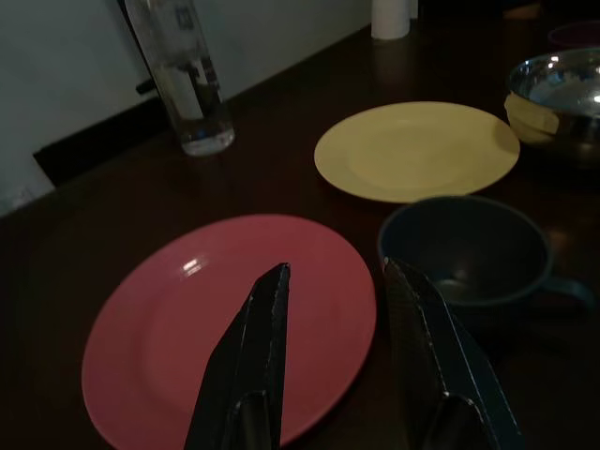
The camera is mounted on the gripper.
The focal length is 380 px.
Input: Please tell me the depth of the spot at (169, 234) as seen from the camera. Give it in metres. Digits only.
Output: 0.365
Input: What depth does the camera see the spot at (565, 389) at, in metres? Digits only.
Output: 0.199
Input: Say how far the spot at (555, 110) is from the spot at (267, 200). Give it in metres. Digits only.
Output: 0.261
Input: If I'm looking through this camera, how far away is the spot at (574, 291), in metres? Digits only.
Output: 0.190
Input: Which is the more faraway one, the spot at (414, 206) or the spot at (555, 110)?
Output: spot at (555, 110)
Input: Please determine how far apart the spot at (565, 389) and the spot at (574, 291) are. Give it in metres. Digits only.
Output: 0.055
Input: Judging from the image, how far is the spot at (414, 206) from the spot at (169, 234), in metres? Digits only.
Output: 0.237
